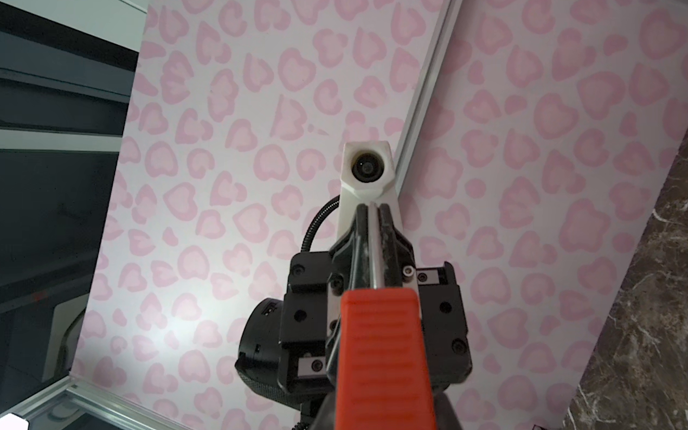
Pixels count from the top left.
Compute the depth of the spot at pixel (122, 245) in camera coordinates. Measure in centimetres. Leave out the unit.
80.5
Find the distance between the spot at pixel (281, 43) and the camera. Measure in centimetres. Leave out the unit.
67.7
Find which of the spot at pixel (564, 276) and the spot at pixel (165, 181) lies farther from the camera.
spot at pixel (165, 181)
